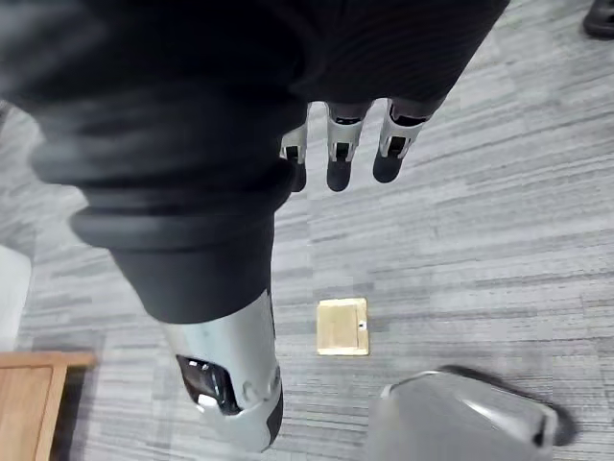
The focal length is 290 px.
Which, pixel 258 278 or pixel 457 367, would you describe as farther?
pixel 457 367

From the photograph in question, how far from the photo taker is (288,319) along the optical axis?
2.270 ft

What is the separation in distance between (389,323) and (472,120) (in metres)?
0.47

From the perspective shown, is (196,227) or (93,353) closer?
(196,227)

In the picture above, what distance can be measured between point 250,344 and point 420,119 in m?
0.11

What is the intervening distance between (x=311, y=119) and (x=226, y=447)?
0.86 meters

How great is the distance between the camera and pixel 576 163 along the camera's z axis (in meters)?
0.52

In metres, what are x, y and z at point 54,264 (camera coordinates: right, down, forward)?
(-1.134, 0.108, 1.327)

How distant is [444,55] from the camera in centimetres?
6.3

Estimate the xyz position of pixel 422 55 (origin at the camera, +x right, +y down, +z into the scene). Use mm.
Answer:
(26, -39, 61)

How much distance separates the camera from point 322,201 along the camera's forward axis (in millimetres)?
735

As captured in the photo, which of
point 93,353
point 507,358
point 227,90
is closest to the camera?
point 227,90

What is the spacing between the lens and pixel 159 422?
2.601 feet

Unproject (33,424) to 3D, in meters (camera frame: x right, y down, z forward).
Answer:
(-0.725, 0.497, 0.765)

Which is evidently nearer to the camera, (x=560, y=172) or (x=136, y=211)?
(x=136, y=211)

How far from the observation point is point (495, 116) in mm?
602

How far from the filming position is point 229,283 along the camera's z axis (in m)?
0.07

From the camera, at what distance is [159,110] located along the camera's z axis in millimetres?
44

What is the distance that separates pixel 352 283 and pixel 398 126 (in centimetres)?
53.5

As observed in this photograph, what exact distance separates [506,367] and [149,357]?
90.1 cm

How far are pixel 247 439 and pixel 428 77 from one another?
11.7 cm

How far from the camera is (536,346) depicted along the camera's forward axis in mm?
476

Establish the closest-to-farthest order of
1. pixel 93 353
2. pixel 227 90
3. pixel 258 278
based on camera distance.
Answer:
pixel 227 90 → pixel 258 278 → pixel 93 353
